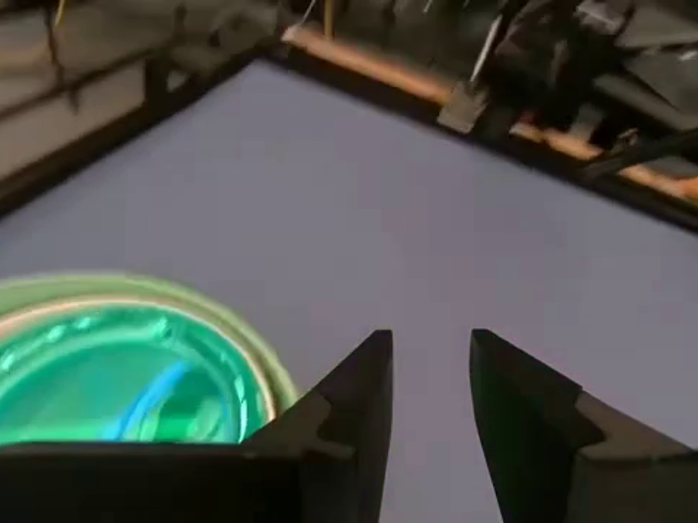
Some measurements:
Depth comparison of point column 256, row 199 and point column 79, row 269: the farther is point column 256, row 199.
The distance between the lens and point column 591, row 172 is 65 centimetres.
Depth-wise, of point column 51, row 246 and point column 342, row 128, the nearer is point column 51, row 246.
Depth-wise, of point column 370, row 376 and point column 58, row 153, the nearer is point column 370, row 376.
